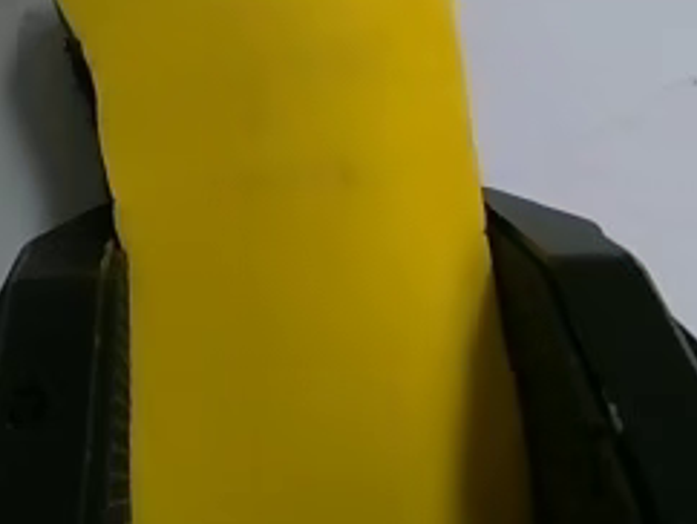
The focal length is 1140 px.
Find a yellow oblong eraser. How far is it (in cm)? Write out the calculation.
Location: (263, 12)
Edges: (128, 259), (483, 219)
Apparent span = sqrt((483 - 128)^2 + (259 - 219)^2) = 357 px
Actual span: about 2.8 cm
Depth = focal length * actual span / apparent span = 1140 * 2.8 / 357 = 8.9 cm
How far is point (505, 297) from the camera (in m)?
0.089
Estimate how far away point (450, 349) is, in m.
0.086
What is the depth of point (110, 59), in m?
0.094
